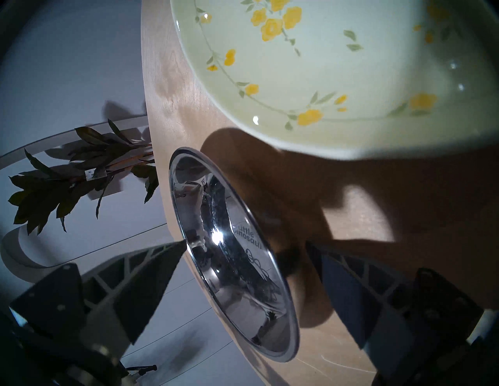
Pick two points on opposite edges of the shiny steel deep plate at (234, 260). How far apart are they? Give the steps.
Physical span ≈ 17.9 cm
Opposite edges: (174, 152), (290, 360)
Span in pixels = √((290 - 174)² + (360 - 152)²) = 238 px
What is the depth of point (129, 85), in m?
1.165
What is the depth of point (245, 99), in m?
0.081
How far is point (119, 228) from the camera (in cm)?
182.3
